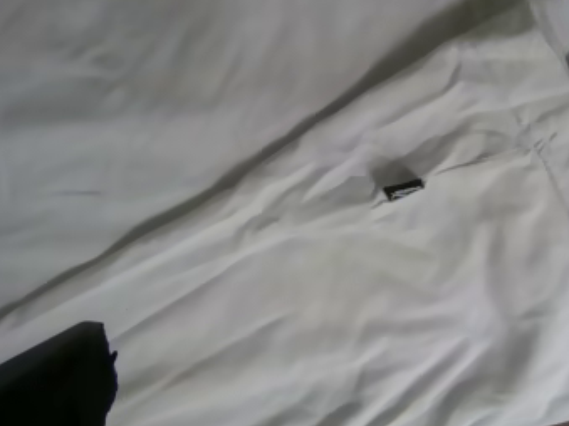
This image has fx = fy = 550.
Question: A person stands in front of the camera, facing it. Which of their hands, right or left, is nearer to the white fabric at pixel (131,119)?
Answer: Right

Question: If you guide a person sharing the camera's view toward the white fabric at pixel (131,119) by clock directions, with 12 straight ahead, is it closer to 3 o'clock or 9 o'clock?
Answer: 9 o'clock

